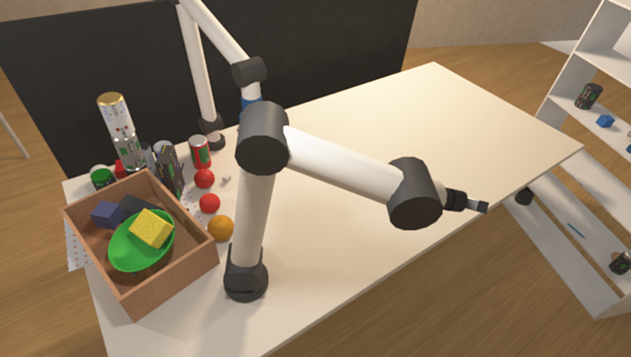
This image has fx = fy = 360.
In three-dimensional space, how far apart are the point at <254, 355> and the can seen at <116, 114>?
Approx. 74.1 cm.
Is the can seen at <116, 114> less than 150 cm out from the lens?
Yep.
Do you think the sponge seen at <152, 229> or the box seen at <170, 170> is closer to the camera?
The sponge.
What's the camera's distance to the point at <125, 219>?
Approx. 105.1 cm.
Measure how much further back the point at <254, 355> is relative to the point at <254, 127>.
Approx. 27.5 cm.
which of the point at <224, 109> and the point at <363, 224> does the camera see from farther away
The point at <224, 109>.
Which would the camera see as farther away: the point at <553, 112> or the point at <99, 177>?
The point at <553, 112>.
